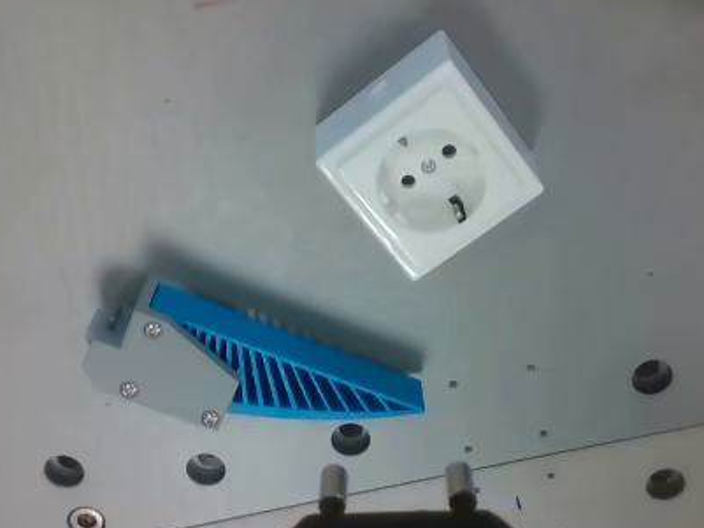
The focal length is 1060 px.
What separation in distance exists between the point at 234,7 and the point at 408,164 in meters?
0.088

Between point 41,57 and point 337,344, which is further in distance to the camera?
point 337,344

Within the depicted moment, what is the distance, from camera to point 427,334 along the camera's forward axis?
1.525 ft

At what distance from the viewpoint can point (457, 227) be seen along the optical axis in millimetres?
394

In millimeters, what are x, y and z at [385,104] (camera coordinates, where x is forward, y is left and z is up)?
(383, -12, 56)

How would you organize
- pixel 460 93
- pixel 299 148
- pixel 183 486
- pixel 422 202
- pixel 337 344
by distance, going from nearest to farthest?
pixel 460 93 → pixel 422 202 → pixel 299 148 → pixel 337 344 → pixel 183 486

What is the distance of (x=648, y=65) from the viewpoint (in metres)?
0.420

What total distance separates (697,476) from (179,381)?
250 mm

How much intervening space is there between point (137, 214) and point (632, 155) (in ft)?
0.664

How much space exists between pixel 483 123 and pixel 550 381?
14.8 centimetres

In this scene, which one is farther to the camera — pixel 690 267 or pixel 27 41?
pixel 690 267

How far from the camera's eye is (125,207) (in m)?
0.440

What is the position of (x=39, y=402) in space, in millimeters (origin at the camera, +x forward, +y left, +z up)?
(477, 139, -62)

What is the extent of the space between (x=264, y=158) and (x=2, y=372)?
154 millimetres

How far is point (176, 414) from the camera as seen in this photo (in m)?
0.432

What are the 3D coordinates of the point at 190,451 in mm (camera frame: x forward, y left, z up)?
(488, 75, -87)

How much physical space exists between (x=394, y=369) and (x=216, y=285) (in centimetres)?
8.7

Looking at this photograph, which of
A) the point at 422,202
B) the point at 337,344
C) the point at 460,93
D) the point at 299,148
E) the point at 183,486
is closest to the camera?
the point at 460,93

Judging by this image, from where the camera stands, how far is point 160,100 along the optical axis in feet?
1.388

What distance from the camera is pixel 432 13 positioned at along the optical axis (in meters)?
0.412

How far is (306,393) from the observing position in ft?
1.445

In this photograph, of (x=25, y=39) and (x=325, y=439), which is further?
(x=325, y=439)

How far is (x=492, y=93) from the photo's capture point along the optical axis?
424 mm
